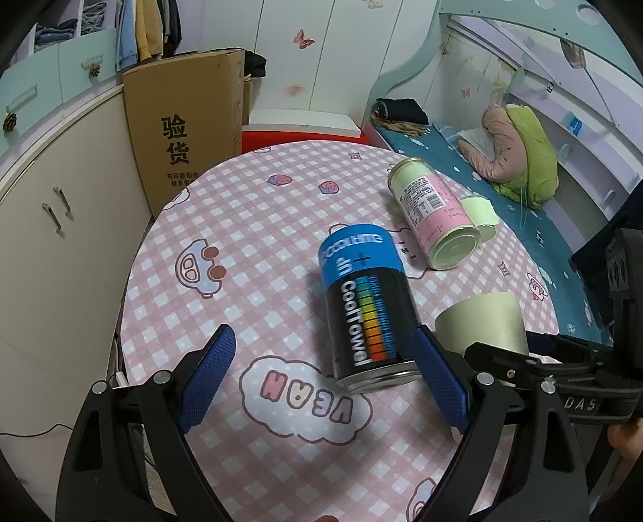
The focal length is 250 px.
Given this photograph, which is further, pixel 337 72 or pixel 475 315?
pixel 337 72

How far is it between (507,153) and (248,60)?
1.487 metres

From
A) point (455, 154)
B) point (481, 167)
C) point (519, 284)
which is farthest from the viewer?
point (455, 154)

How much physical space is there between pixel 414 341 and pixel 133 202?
116.8 cm

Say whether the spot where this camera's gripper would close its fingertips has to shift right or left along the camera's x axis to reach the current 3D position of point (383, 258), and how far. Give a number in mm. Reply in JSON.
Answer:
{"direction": "right", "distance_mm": 43}

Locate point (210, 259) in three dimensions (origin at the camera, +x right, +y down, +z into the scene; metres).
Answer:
(-0.105, -0.002, 0.219)

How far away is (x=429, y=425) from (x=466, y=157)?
162.5 centimetres

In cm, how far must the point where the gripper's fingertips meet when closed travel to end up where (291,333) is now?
6.7

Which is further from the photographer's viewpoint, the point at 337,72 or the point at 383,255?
the point at 337,72

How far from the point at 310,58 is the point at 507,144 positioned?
4.148 feet

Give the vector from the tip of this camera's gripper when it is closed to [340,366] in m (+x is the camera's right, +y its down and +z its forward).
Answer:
(0.012, 0.028, 0.010)

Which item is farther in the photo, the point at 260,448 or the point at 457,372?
the point at 260,448

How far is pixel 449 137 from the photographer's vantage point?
1.423 m

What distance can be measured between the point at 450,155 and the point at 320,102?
0.893 m

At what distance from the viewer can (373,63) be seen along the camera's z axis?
1.167m

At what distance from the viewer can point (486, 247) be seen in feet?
1.009

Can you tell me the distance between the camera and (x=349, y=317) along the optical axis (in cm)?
15.0

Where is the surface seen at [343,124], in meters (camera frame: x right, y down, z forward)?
(0.132, -0.821, 1.320)

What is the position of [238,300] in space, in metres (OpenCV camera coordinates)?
(-0.070, 0.032, 0.199)

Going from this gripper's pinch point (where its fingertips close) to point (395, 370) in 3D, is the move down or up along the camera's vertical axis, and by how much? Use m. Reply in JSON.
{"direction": "down", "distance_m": 0.026}

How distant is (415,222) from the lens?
25.4 cm

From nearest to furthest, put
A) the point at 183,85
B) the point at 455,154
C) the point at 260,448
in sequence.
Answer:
1. the point at 260,448
2. the point at 183,85
3. the point at 455,154

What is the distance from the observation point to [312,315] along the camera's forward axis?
202 millimetres

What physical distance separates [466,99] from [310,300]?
2.034 meters

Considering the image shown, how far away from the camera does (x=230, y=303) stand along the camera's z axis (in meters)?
0.195

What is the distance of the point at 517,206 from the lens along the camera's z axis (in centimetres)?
109.0

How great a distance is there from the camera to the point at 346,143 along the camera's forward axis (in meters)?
0.422
